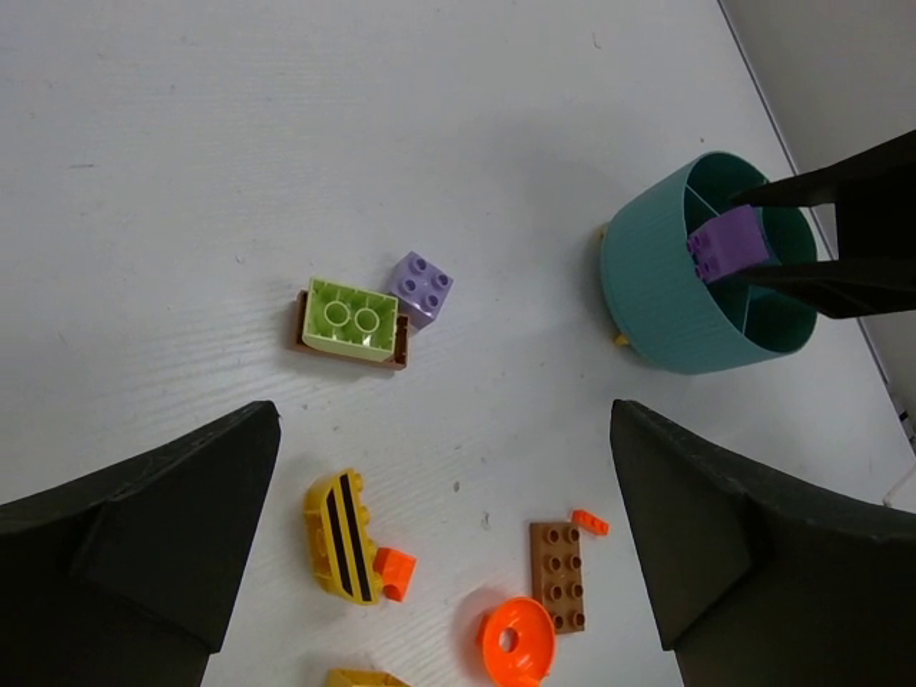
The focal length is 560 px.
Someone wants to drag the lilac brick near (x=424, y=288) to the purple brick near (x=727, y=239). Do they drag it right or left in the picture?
Right.
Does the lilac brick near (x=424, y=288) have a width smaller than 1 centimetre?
No.
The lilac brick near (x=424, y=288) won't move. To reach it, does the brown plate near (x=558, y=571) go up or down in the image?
Up.
